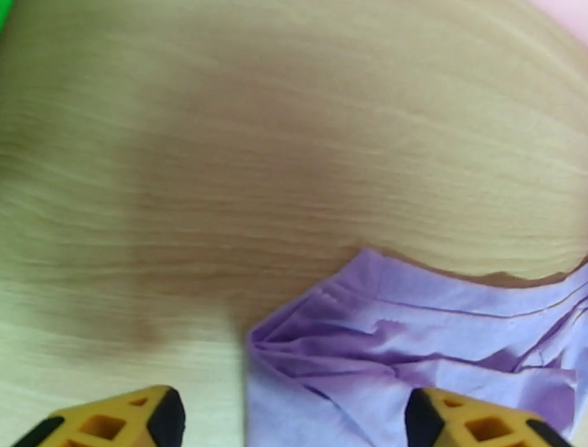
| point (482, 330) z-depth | 136 mm |
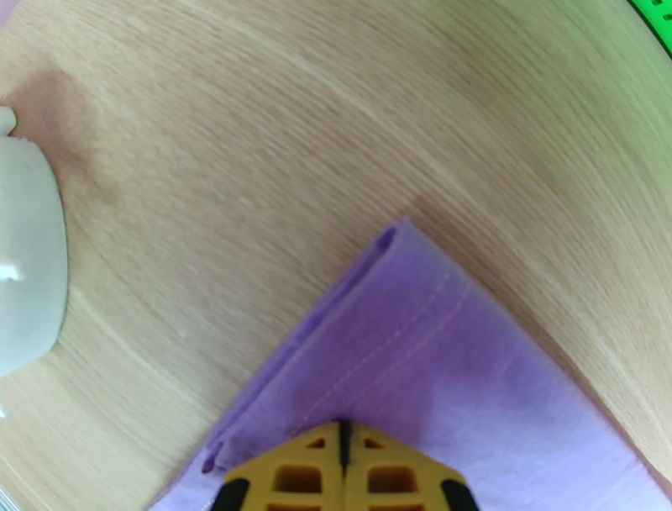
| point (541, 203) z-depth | 83 mm |
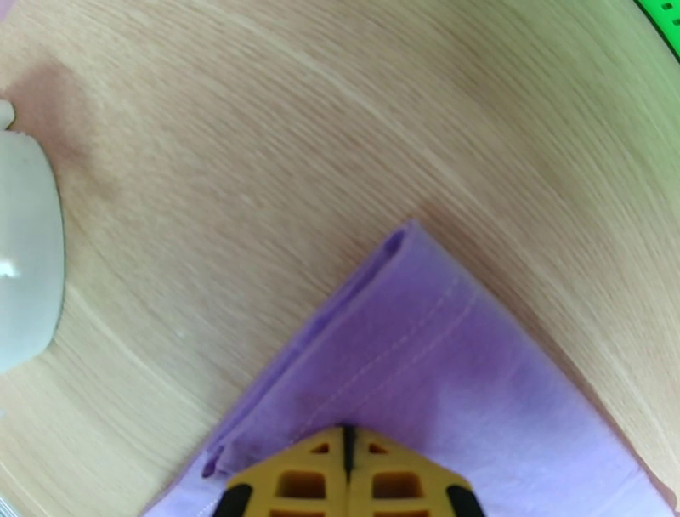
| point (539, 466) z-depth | 95 mm |
